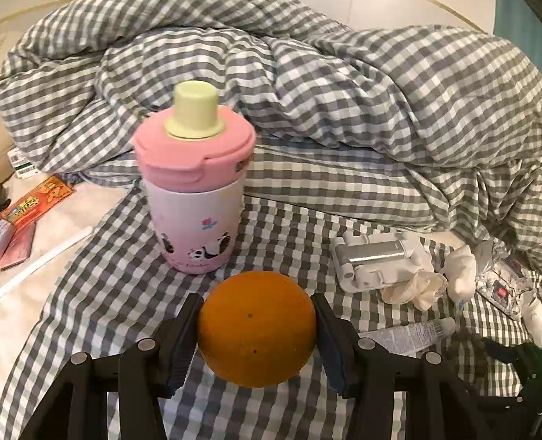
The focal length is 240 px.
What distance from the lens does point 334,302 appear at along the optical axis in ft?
0.679

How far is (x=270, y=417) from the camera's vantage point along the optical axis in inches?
4.90

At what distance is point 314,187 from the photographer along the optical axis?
0.839 ft

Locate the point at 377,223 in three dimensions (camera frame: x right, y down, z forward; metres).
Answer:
(0.132, 0.003, 0.278)

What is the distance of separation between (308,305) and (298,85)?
19.0 cm

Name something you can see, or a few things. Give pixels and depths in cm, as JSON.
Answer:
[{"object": "pink cup", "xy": [195, 196], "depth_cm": 14.6}, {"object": "rumpled checked duvet", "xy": [303, 86], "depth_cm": 19.7}, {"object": "white stand", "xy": [377, 261], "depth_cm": 21.2}]

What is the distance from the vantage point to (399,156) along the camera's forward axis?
228mm

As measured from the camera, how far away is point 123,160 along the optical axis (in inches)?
10.07

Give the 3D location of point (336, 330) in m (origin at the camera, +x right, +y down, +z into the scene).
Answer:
(0.026, 0.041, 0.082)

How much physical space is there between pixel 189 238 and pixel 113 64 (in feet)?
0.851

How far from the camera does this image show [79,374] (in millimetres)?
45

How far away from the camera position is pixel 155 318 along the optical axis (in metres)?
0.172

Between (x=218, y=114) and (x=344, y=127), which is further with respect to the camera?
(x=344, y=127)

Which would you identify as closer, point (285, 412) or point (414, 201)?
point (285, 412)

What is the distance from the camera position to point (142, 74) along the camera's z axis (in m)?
0.225

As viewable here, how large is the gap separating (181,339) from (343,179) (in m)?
0.228

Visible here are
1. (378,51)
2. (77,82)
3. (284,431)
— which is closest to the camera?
(284,431)

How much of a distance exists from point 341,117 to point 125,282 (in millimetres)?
251
